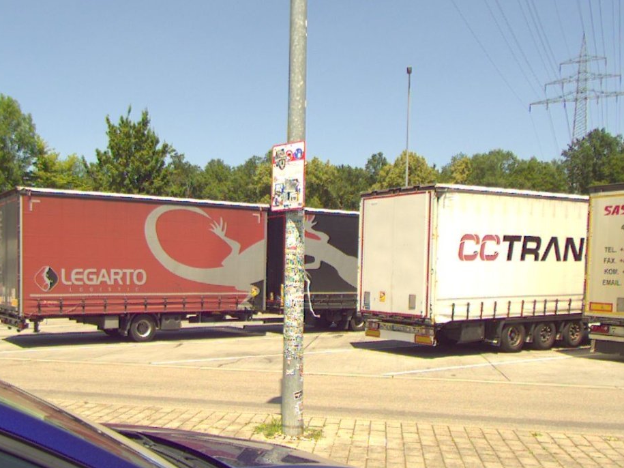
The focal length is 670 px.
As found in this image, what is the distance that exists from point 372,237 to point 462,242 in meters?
2.18

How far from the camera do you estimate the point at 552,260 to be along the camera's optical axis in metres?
19.5

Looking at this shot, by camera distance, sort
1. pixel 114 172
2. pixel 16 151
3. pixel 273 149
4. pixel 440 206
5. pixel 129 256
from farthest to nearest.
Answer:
pixel 114 172
pixel 16 151
pixel 129 256
pixel 440 206
pixel 273 149

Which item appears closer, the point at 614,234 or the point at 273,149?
the point at 273,149

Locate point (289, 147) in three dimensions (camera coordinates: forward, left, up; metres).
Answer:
(6.61, 0.24, 0.79)

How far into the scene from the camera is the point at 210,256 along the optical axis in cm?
2002

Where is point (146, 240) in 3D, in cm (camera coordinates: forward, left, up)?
(1863, 471, -15)

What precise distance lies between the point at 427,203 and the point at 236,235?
255 inches

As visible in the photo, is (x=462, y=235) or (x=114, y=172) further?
(x=114, y=172)

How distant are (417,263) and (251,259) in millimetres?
5998

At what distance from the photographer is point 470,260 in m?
17.4

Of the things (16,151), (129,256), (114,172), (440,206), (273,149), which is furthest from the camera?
(114,172)

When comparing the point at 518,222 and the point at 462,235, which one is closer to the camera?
the point at 462,235

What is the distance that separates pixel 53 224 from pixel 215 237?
499 centimetres

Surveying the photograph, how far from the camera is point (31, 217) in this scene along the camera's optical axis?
16614 millimetres

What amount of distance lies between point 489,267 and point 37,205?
11643 millimetres

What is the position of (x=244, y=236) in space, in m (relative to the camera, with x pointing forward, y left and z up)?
(20.75, 2.12, -0.06)

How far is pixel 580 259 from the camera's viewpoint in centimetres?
1725

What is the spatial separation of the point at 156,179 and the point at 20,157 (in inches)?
340

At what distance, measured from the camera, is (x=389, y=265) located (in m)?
17.4

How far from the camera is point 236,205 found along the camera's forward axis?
20.6 metres

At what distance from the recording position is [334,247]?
909 inches

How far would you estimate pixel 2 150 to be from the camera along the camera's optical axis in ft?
126
